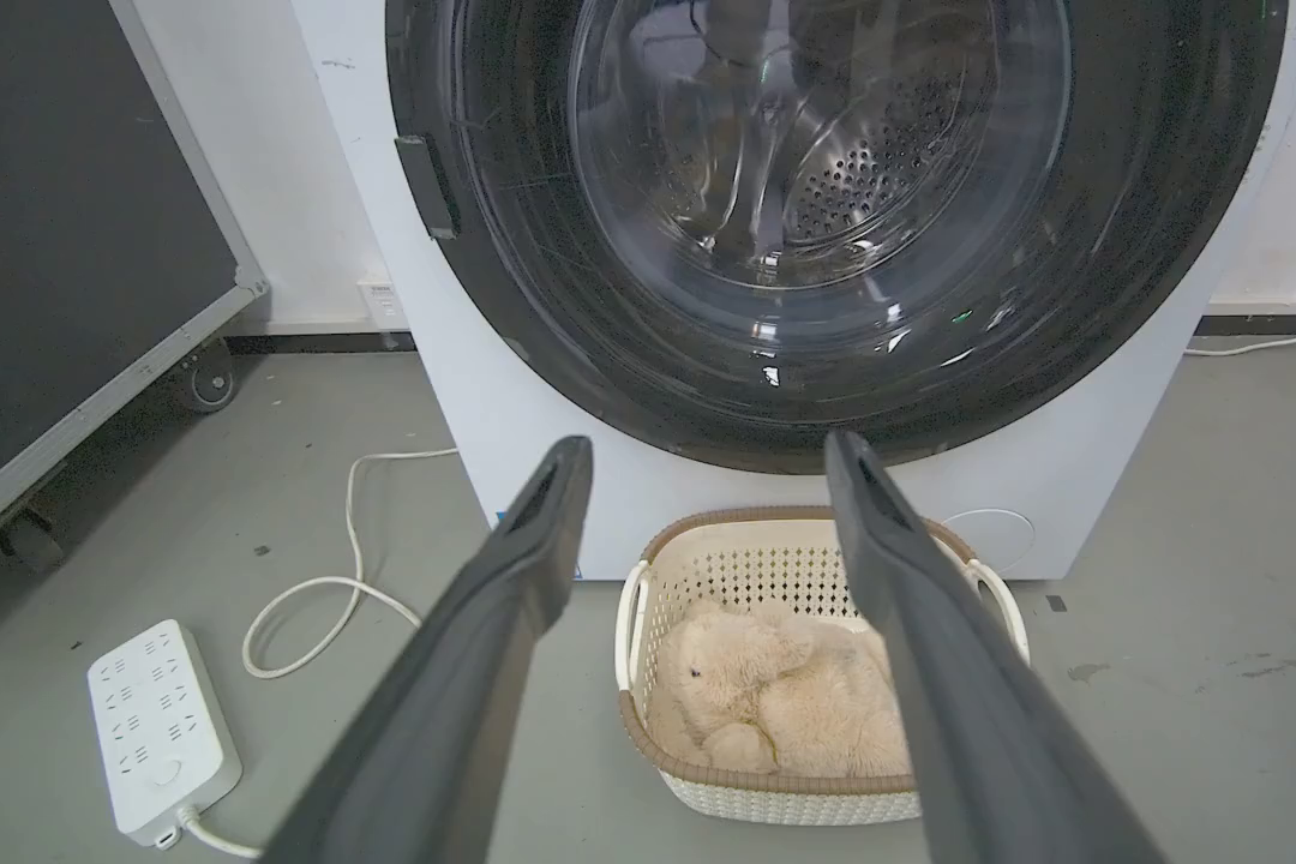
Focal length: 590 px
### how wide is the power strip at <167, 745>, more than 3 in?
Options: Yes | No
Yes

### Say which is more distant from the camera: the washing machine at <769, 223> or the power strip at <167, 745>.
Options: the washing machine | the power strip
the power strip

